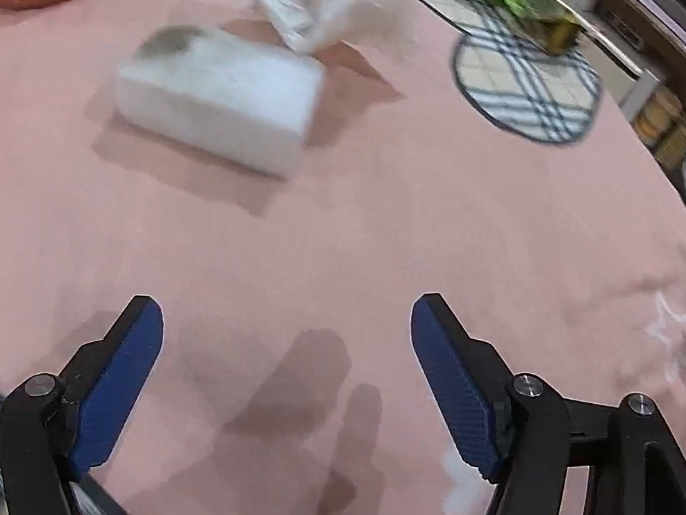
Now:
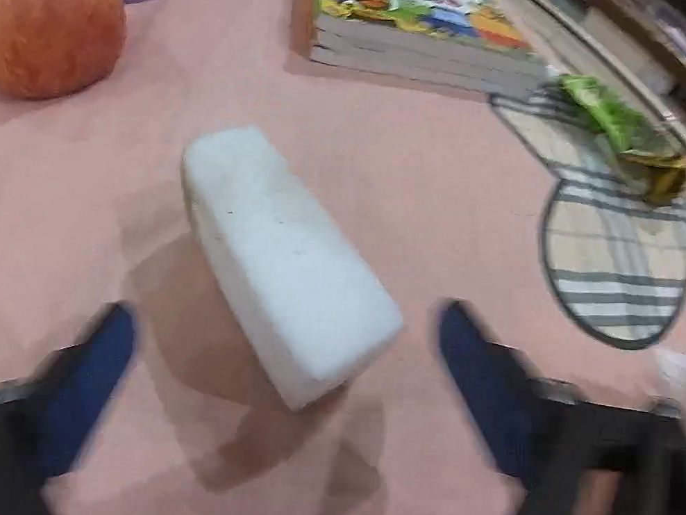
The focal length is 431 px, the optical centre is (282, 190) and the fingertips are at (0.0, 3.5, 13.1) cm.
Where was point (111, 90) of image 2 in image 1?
out of view
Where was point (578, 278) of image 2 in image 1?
[490, 93]
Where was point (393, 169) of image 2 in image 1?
[327, 24]
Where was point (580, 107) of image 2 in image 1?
out of view
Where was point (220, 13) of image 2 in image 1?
out of view
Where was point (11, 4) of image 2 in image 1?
out of view
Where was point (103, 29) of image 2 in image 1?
out of view
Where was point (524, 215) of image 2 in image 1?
[436, 52]
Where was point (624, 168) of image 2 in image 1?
[524, 29]
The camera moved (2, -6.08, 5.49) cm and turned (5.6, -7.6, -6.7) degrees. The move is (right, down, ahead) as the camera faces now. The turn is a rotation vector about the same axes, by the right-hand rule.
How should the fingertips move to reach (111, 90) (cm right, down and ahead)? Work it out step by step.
Same point in image 1: out of view, so can't triangulate
Depth by eye ~ 20.7 cm
Right of the camera ~ -8.9 cm
Down from the camera ~ -5.2 cm
Offset = (right, down, depth) - fingertips = (-8.9, -5.2, 20.7) - (0.0, 3.5, 13.1) = (-8.9, -8.7, 7.6) cm
Would the fingertips close on that exact spot? no
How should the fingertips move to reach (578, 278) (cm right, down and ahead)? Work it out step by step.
Same point in image 1: (490, 93)
Lens distortion: too large to triangulate
Depth by eye ~ 16.4 cm
Right of the camera ~ 13.9 cm
Down from the camera ~ 4.2 cm
Offset = (right, down, depth) - fingertips = (13.9, 4.2, 16.4) - (0.0, 3.5, 13.1) = (13.9, 0.7, 3.3) cm
Would the fingertips close on that exact spot? no
